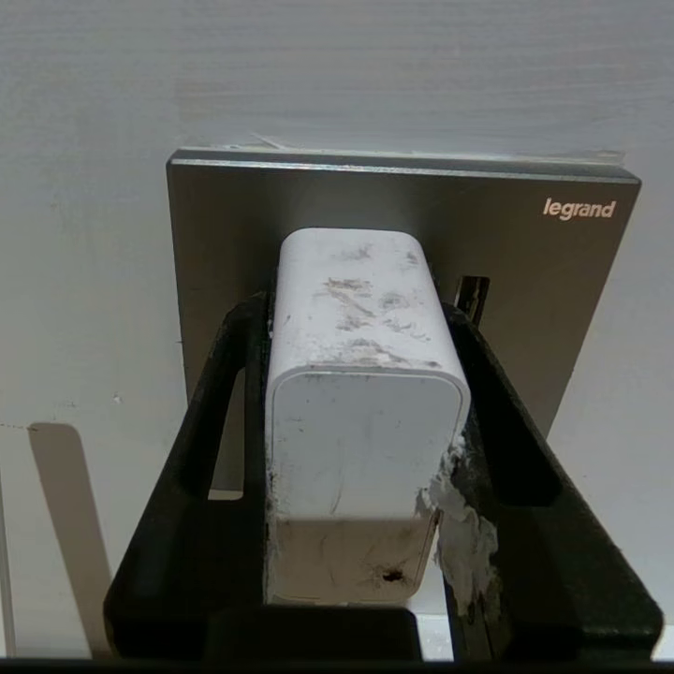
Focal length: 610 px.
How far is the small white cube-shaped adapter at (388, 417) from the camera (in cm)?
9.5
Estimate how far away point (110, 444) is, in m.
0.164
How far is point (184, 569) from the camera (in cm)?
7.2
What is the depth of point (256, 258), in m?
0.124
